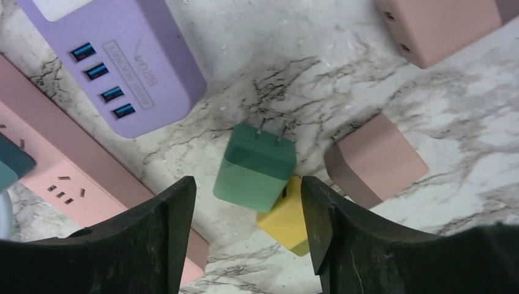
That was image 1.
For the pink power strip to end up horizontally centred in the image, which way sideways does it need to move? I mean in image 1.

Right.

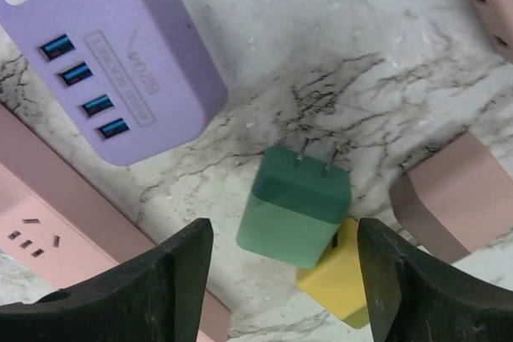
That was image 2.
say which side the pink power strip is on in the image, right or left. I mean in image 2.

Left.

